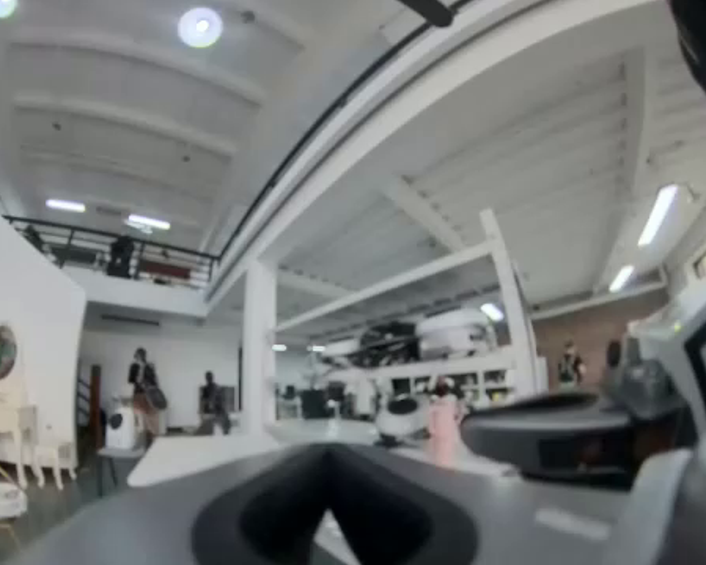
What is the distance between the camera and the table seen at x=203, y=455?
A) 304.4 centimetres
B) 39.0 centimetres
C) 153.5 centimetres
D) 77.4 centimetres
D) 77.4 centimetres
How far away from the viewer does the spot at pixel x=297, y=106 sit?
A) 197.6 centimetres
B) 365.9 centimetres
B) 365.9 centimetres
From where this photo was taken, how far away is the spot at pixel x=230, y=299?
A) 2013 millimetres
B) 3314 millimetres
B) 3314 millimetres
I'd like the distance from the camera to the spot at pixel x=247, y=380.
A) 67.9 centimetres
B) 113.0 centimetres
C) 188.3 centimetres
C) 188.3 centimetres
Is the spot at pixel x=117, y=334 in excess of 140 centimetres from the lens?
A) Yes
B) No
A) Yes
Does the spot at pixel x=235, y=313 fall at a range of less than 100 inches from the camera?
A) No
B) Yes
A) No
